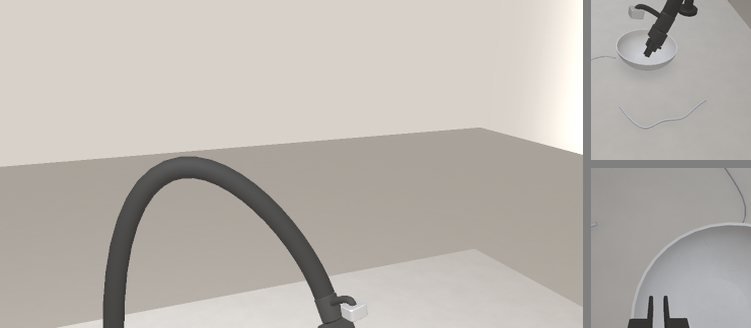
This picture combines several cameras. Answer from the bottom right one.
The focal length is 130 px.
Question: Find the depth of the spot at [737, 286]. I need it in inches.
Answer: approx. 7.2 inches

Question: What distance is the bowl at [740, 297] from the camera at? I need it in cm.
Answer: approx. 18.2 centimeters

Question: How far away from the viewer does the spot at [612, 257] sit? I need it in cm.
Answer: approx. 20.2 centimeters

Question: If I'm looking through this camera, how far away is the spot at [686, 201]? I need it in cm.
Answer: approx. 21.2 centimeters

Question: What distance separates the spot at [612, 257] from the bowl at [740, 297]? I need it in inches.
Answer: approx. 7.6 inches

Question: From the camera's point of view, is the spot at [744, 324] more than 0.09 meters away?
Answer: yes

